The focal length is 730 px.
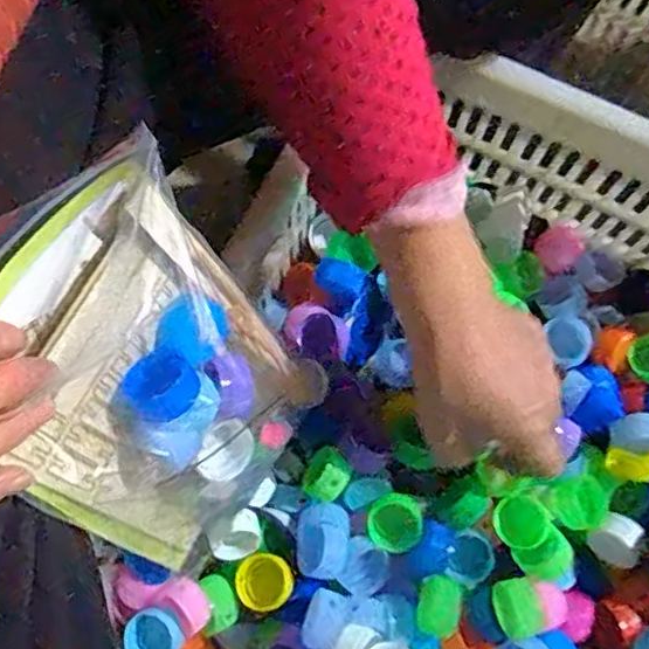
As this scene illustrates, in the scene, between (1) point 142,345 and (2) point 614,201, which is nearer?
(1) point 142,345

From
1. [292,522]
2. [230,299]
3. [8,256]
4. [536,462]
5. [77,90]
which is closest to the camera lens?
[8,256]

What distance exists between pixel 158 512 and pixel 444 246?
0.670 ft

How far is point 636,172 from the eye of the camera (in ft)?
1.455

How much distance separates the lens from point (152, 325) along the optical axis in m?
0.342

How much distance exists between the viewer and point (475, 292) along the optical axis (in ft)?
1.216

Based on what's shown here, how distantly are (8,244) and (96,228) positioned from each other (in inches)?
1.55

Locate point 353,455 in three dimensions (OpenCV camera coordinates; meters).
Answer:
(0.018, 0.083, 0.466)

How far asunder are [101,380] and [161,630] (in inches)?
7.12

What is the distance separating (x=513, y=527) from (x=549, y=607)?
48 mm

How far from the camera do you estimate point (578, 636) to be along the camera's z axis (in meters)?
0.455

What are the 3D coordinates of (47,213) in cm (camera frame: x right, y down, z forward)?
(-11.0, -4.4, 28.6)

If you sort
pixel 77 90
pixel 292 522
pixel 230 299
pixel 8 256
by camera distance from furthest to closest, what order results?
pixel 292 522 → pixel 230 299 → pixel 77 90 → pixel 8 256

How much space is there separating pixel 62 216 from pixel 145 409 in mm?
96

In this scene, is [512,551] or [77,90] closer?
[77,90]

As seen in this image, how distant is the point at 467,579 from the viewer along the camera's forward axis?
0.452 metres

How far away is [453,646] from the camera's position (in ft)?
1.465

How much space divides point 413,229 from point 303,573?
0.231m

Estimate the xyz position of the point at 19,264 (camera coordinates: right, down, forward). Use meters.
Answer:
(-0.121, -0.024, 0.284)

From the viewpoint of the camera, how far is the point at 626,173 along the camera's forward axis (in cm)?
44.9

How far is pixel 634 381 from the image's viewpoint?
0.486 m

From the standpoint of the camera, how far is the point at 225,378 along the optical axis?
13.88 inches

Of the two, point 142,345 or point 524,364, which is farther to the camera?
point 524,364
